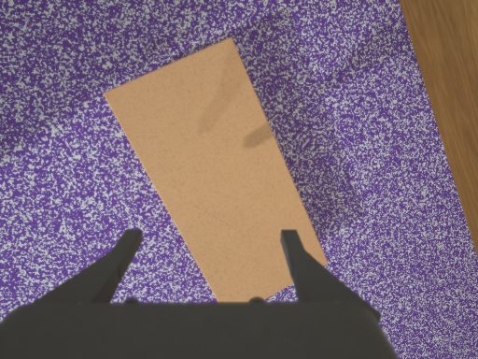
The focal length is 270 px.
the point at (191, 108) lateral side vs the fingertips:
left
the box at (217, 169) offset from the jaw tips along pointing direction (cm):
5.6
tool tip to the point at (7, 83) (cm):
17.4
hand move to the point at (183, 77) (cm; positive means right and down and forward):
(-2.0, -7.5, 6.6)
the box alignment move from the gripper axis (cm; count right and down as positive):
(0.0, -1.6)
forward gap from the gripper tips along the gripper's pointing direction to the point at (191, 108) (cm):
6.2
